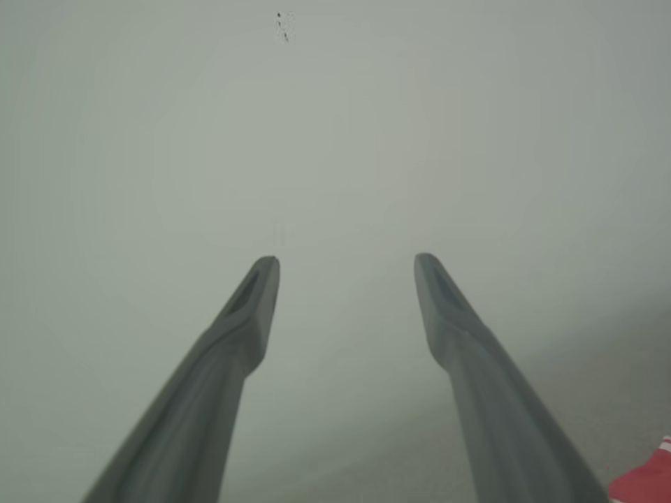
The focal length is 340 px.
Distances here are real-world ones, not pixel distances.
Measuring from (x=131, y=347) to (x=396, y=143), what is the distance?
0.472m

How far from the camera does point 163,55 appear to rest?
431 mm

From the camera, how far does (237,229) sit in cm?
48.1

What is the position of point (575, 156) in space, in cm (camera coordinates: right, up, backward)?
(39.4, 15.7, -52.3)

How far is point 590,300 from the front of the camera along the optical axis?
577 mm

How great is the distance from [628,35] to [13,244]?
97.0cm

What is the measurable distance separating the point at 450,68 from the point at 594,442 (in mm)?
485

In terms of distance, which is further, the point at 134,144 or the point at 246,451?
the point at 246,451

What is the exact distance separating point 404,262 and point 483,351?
1.488ft

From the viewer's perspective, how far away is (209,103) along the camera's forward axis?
0.448 m

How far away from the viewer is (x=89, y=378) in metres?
0.496

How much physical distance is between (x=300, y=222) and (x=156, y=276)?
0.684 feet

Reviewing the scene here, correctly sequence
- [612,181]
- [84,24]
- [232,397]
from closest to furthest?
[232,397]
[84,24]
[612,181]

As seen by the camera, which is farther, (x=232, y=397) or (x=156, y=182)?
(x=156, y=182)

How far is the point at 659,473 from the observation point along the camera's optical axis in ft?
0.754

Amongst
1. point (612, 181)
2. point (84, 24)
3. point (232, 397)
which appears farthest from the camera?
point (612, 181)

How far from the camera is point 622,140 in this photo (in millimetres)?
530

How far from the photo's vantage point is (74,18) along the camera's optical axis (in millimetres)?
410

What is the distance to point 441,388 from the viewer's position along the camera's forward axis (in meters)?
0.565

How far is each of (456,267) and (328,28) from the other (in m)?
0.390

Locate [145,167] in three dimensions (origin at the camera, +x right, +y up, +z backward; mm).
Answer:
(-246, 110, -454)

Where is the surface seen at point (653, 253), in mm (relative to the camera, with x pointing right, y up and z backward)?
(590, -4, -576)
